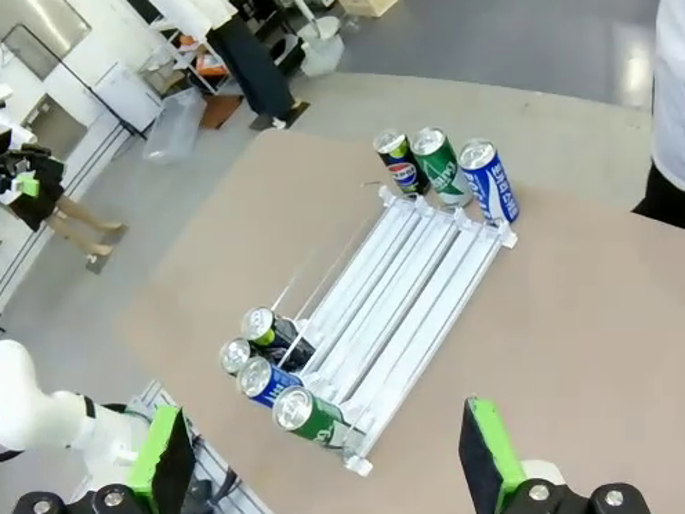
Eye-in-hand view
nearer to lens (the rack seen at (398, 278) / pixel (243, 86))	The rack seen at (398, 278)
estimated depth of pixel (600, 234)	0.61m
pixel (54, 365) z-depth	2.79m
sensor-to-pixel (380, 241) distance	0.79m
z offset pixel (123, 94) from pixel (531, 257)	2.89m
